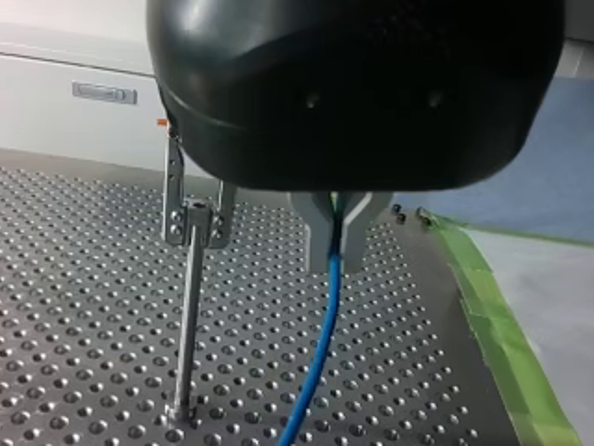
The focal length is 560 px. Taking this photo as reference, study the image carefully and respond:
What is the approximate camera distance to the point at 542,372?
405 mm

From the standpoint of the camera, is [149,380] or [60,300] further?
[60,300]

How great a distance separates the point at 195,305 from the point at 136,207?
1.004 feet

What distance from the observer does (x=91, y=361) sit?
1.106ft

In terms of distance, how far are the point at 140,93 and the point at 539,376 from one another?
89.9 centimetres

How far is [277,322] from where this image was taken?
0.41m

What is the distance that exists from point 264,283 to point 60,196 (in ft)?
0.79

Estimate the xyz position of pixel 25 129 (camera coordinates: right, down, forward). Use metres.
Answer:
(-0.531, -0.183, 1.107)

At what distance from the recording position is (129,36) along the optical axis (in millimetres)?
1287

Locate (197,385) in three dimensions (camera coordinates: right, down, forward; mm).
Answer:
(-59, 97, 332)

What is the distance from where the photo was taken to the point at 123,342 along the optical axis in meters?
0.36

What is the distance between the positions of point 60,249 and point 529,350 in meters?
0.38

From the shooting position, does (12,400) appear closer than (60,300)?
Yes

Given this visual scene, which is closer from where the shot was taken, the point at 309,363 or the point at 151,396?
the point at 151,396

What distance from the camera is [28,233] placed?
47.6 cm

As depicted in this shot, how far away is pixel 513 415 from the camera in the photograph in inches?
13.93

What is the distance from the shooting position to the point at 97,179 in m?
0.61
